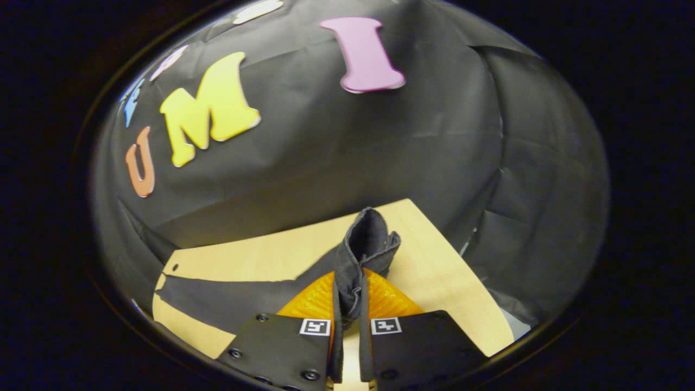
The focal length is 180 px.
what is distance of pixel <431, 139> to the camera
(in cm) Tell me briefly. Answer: Estimated at 44.1 centimetres.
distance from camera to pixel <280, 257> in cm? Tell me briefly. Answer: Maybe 41.5 centimetres.
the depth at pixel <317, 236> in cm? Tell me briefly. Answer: Around 46.6 centimetres.
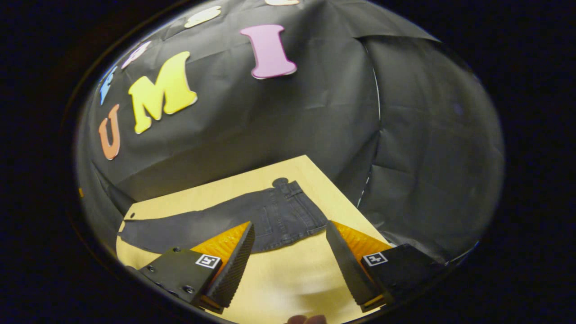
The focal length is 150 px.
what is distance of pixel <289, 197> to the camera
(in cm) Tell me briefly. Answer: Estimated at 34.2 centimetres.
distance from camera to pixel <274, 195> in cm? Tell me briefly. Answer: Maybe 36.3 centimetres.
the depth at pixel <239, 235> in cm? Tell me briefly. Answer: Around 10.8 centimetres.
